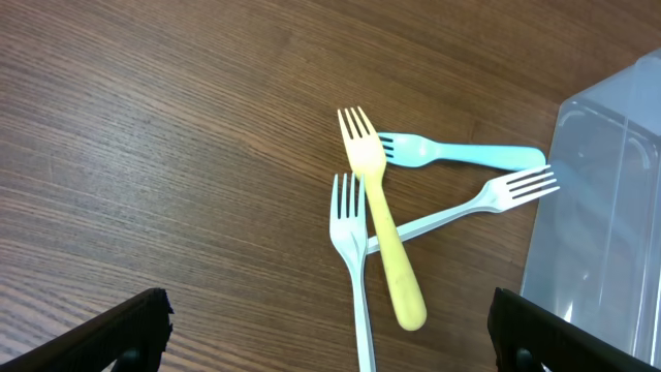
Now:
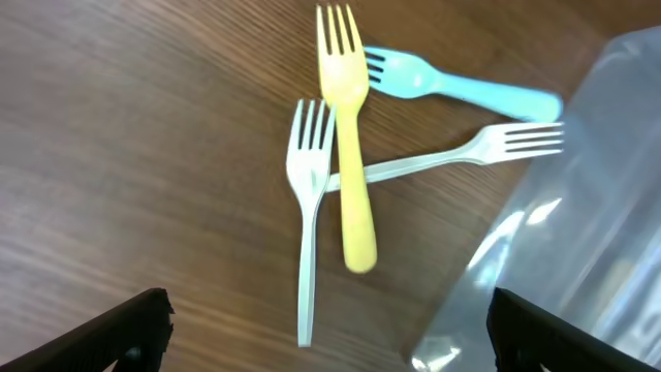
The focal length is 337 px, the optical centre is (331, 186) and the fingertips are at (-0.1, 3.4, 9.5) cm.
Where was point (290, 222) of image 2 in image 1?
[340, 287]
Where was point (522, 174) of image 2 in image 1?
[534, 216]
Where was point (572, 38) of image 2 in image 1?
[531, 106]
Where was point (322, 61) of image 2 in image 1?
[347, 145]
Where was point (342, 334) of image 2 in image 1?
out of view
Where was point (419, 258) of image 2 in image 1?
[467, 312]
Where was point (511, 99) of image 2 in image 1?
[502, 156]
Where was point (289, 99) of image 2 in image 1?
[324, 181]
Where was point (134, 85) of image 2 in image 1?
[205, 184]
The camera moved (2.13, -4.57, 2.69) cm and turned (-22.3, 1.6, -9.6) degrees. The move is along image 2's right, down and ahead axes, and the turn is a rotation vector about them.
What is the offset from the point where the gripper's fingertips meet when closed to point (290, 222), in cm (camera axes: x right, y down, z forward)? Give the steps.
Same point in image 1: (340, 287)
Lens distortion: small
Corrected for the turn = (340, 287) rotated by (22.3, -1.6, 9.6) degrees = (325, 153)
Parallax in y = 153 − 222 = -69 px
Pixels from centre = 153 − 186 = -33 px
Depth = (focal length × move down − pixels from centre × move ahead) ÷ parallax = (337 × (-4.57) − (-33) × 2.69) ÷ (-69) = (-1540.09 − (-88.77)) ÷ (-69) = -1451.32 ÷ (-69) = 21.0 cm
Right of the camera = (x − centre x) × depth ÷ focal length = (290 − 331) × 21.0 ÷ 337 = -2.6 cm
Down from the camera = (y − centre y) × depth ÷ focal length = (222 − 186) × 21.0 ÷ 337 = 2.2 cm
Offset = (right, down, depth) − fingertips = (-2.6, 2.2, 21.0) − (-0.1, 3.4, 9.5) = (-2.5, -1.2, 11.5) cm
Between the fingers? no
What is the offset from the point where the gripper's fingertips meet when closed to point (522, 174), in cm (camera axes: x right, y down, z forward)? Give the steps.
Same point in image 1: (534, 216)
Lens distortion: small
Corrected for the turn = (534, 216) rotated by (22.3, -1.6, 9.6) degrees = (529, 117)
Parallax in y = 117 − 174 = -57 px
Pixels from centre = 117 − 186 = -69 px
Depth = (focal length × move down − pixels from centre × move ahead) ÷ parallax = (337 × (-4.57) − (-69) × 2.69) ÷ (-57) = (-1540.09 − (-185.61)) ÷ (-57) = -1354.48 ÷ (-57) = 23.8 cm
Right of the camera ≈ 13.7 cm
Down from the camera ≈ -0.9 cm
Offset = (right, down, depth) − fingertips = (13.7, -0.9, 23.8) − (-0.1, 3.4, 9.5) = (13.8, -4.3, 14.3) cm
Between the fingers? no
